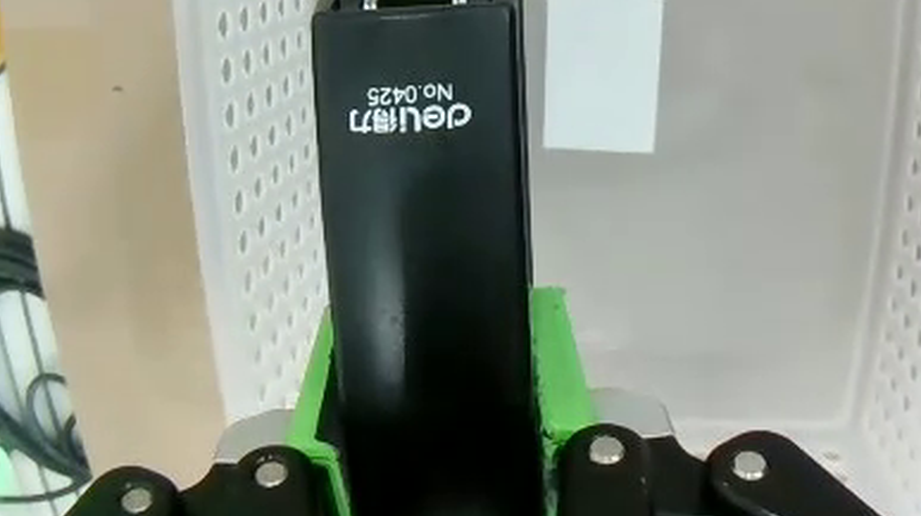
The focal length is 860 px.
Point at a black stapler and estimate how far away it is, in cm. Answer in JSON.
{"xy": [424, 343], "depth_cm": 11.1}
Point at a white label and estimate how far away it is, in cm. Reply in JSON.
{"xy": [603, 72], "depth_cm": 26.2}
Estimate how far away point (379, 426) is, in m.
0.112
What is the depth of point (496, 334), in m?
0.111
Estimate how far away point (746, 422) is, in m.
0.293
